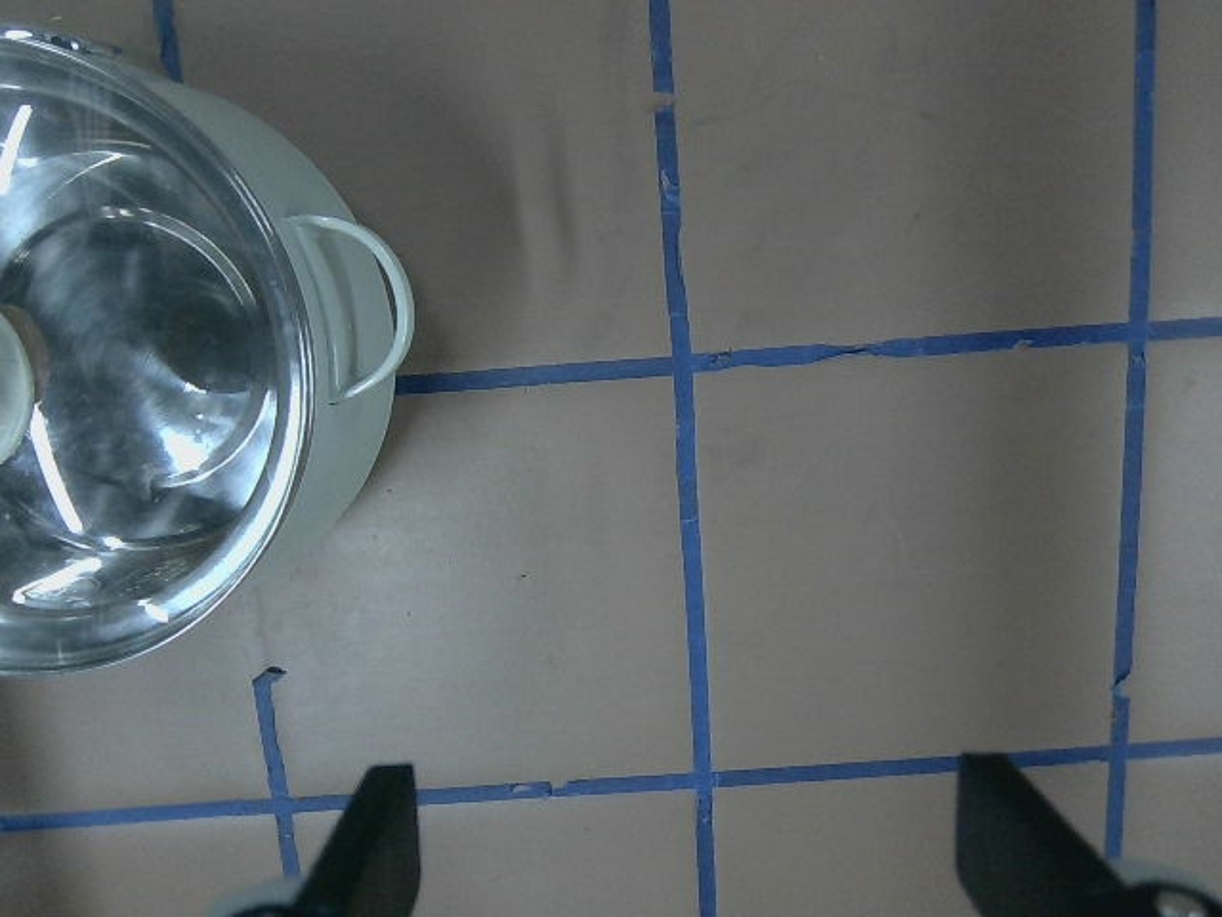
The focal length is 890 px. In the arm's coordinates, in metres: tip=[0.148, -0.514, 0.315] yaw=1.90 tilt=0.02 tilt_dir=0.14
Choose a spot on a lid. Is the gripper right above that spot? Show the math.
Lid: at (155, 367)
Where the gripper would land: (640, 490)
Error right in the image ≈ -0.231 m
Error up in the image ≈ 0.072 m
Image right, in the arm's axes = (cos(yaw), sin(yaw)) = (cos(1.90), sin(1.90)) = (-0.323, 0.946)
Image up, in the arm's axes = (-sin(yaw), cos(yaw)) = (-0.946, -0.323)
Move = error right * image right + error up * image up = -0.231 * (-0.323, 0.946) + 0.072 * (-0.946, -0.323) = (0.007, -0.242) m
Target = tip + move = (0.148, -0.514) + (0.007, -0.242) = (0.155, -0.756) m
Distance to move = sqrt(0.007^2 + (-0.242)^2) = 0.242 m
Lined up (within 0.02 m)? 0.242 >= 0.02, so no
